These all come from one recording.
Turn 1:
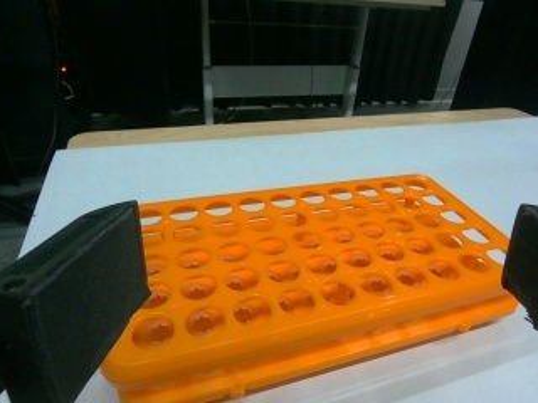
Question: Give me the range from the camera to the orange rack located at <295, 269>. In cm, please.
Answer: About 20.4 cm

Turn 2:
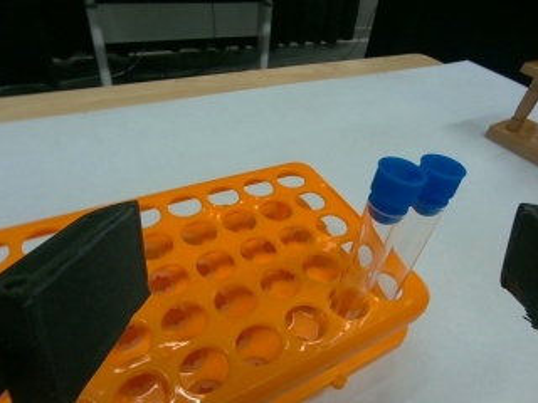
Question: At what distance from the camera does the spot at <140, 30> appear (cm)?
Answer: About 158.2 cm

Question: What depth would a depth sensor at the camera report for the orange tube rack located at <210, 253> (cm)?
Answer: About 18.0 cm

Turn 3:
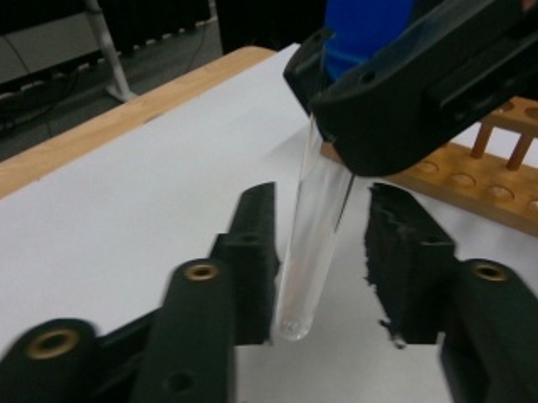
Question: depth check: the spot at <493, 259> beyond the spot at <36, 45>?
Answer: No

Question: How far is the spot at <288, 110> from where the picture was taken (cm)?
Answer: About 42.0 cm

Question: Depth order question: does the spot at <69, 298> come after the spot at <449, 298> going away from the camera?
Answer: Yes

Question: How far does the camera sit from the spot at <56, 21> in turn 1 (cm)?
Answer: About 168.6 cm

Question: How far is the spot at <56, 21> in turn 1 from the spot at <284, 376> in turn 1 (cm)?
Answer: About 199.7 cm

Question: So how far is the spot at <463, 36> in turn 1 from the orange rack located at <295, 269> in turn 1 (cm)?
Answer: About 282.7 cm

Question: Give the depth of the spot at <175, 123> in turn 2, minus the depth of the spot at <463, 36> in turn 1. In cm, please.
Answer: -205.2 cm

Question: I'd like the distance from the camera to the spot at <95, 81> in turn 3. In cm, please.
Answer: About 195.6 cm

